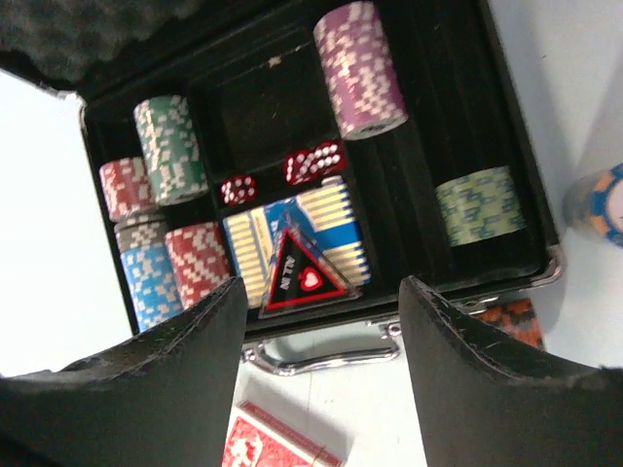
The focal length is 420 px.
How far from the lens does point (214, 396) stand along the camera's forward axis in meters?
0.107

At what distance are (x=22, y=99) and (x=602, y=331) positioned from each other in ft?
1.669

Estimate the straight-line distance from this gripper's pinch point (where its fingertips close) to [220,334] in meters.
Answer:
0.047

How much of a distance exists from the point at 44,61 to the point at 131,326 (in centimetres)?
20.0

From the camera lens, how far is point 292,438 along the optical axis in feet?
0.993

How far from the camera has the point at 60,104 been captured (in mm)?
385

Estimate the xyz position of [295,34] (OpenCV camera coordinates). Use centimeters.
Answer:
(-1.0, -12.9, 27.1)

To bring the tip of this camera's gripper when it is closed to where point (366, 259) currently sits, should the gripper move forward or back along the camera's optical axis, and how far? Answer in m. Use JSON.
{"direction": "forward", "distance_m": 0.107}

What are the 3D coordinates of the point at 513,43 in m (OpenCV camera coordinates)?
(0.119, -0.112, 0.241)

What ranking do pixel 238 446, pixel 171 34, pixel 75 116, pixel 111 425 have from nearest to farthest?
1. pixel 111 425
2. pixel 171 34
3. pixel 238 446
4. pixel 75 116

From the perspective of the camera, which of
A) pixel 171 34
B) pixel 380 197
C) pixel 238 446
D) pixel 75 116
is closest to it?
pixel 380 197

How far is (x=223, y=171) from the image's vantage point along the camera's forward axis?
0.990 feet

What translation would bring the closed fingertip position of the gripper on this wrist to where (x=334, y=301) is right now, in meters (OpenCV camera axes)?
(0.011, 0.023, 0.107)

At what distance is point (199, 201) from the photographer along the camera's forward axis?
12.42 inches

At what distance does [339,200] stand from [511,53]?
13.3cm

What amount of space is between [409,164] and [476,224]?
0.191 ft

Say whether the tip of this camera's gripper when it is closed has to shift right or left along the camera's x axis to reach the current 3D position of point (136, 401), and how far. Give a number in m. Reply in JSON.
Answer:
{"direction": "left", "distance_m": 0.030}

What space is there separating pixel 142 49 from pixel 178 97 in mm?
41

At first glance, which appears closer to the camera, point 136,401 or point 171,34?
point 136,401

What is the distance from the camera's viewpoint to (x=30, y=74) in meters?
0.300

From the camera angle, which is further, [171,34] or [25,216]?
[25,216]

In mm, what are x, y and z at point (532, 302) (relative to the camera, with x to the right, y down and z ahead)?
(133, 41, 246)

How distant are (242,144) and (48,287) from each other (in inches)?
10.11

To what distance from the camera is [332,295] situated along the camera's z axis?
0.842 ft

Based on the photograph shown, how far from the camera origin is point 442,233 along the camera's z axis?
0.787ft

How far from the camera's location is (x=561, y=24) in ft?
0.758
